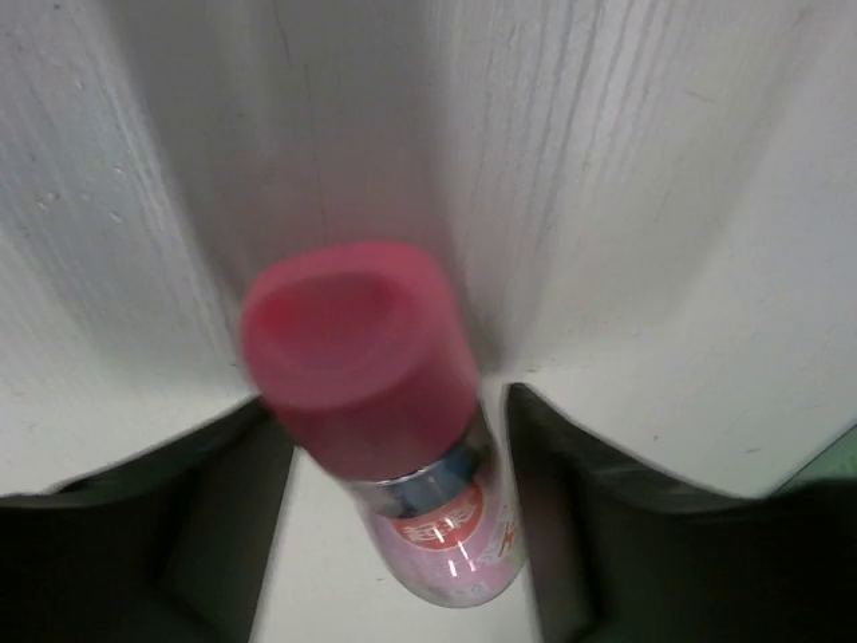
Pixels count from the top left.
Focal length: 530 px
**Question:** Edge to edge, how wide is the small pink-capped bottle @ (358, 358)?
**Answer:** About 4.0 centimetres across.

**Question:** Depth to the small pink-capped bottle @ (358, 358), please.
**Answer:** 10.4 centimetres from the camera.

